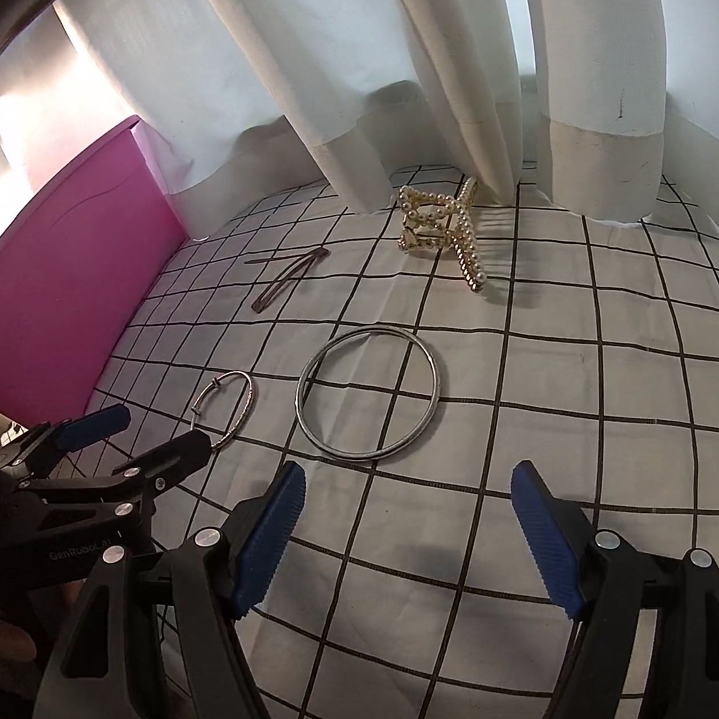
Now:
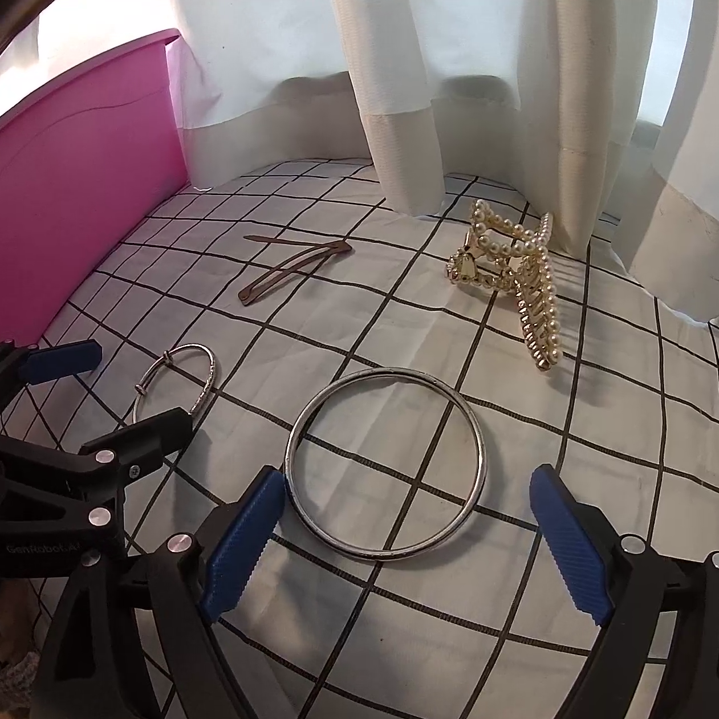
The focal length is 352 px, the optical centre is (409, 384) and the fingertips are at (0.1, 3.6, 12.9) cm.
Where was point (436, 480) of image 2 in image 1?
[409, 386]
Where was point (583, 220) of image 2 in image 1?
[498, 174]
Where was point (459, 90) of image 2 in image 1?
[382, 100]
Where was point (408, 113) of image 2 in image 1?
[339, 137]
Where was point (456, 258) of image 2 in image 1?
[403, 234]
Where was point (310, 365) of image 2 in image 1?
[311, 336]
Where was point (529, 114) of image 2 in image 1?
[435, 104]
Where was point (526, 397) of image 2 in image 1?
[470, 316]
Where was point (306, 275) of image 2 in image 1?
[298, 279]
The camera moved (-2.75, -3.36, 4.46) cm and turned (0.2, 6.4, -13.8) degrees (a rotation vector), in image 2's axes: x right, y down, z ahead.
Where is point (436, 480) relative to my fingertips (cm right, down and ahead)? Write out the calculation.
Match in image 1: (409, 386)
Lens distortion: small
With the camera's turn undone = (409, 386) rotated by (-0.2, -6.4, 13.8) degrees = (369, 382)
Parallax in y = 382 - 480 = -98 px
Pixels from centre = 382 - 384 = -2 px
Depth = (focal length * move down - pixels from centre * move ahead) / parallax = (352 * (-3.36) - (-2) * 4.46) / (-98) = (-1182.72 - (-8.92)) / (-98) = -1173.8 / (-98) = 12.0 cm
Right of the camera = (x - centre x) * depth / focal length = (436 - 409) * 12.0 / 352 = 0.9 cm
Down from the camera = (y - centre y) * depth / focal length = (480 - 384) * 12.0 / 352 = 3.3 cm
Offset = (right, down, depth) - fingertips = (0.9, 3.3, 12.0) - (0.1, 3.6, 12.9) = (0.8, -0.3, -0.9) cm
Would closing now pinch that exact spot? yes
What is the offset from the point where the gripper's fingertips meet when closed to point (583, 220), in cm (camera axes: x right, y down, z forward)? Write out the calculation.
Match in image 1: (498, 174)
Lens distortion: large, but it has little effect on this depth
With the camera's turn undone = (498, 174) rotated by (-0.2, -6.4, 13.8) degrees = (503, 203)
Parallax in x = 503 - 583 = -80 px
Pixels from centre = 503 - 409 = 94 px
Depth = (focal length * move right - pixels from centre * move ahead) / parallax = (352 * (-2.75) - 94 * 4.46) / (-80) = (-968 - 419.24) / (-80) = -1387.24 / (-80) = 17.3 cm
Right of the camera: about 10.2 cm
Down from the camera: about -9.6 cm
Offset = (right, down, depth) - fingertips = (10.2, -9.6, 17.3) - (0.1, 3.6, 12.9) = (10.1, -13.2, 4.4) cm
Would closing now pinch that exact spot? no
